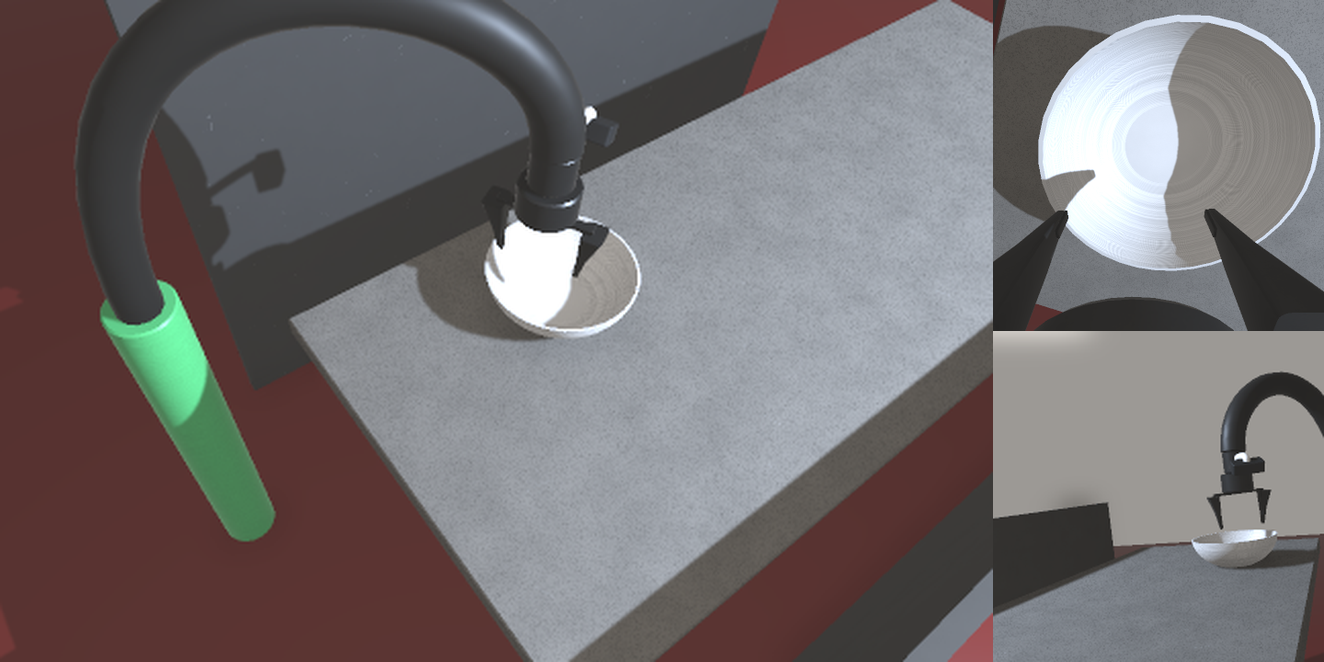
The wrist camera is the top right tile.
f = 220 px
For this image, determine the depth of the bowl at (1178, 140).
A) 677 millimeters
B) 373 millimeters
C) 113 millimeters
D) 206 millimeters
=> D)
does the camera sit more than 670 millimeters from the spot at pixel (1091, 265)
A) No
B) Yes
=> A)
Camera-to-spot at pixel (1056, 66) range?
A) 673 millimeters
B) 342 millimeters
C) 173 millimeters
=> C)
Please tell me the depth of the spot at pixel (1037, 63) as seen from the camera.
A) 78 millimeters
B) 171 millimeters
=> B)
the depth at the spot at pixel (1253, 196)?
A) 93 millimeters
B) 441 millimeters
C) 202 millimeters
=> C)
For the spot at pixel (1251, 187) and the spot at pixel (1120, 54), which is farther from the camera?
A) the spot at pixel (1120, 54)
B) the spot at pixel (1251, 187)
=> B)
